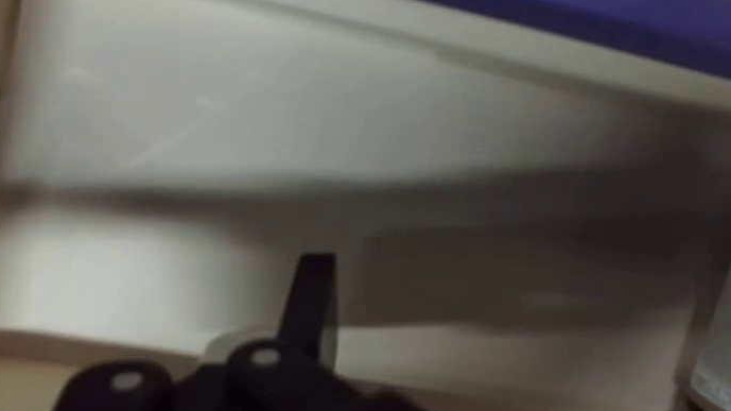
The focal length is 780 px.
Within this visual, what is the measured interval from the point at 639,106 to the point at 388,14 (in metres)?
0.064

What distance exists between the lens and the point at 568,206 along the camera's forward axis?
168 millimetres

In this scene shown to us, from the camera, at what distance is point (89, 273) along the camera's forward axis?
0.161 m

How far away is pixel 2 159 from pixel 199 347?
2.12 inches

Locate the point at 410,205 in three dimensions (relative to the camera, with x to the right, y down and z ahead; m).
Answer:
(0.010, 0.000, 0.164)

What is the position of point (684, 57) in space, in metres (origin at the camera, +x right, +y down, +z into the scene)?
(0.070, -0.032, 0.167)

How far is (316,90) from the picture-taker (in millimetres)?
157

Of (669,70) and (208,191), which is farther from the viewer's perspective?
(208,191)

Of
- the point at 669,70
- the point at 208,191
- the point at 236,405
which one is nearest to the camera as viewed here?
the point at 236,405

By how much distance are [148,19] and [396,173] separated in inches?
2.25

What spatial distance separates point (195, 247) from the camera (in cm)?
16.2

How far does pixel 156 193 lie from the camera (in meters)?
0.159

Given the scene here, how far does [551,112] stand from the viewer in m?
0.162

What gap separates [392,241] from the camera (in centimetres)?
16.6

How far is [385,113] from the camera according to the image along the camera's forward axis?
0.160 metres

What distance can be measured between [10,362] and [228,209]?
2.09 inches

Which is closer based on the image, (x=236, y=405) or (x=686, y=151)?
(x=236, y=405)

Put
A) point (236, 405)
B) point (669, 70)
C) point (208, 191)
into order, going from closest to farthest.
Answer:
1. point (236, 405)
2. point (669, 70)
3. point (208, 191)

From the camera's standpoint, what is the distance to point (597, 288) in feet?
0.566

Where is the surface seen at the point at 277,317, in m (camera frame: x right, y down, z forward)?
(-0.019, 0.024, 0.167)

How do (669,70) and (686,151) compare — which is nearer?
(669,70)

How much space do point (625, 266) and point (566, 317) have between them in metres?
0.018
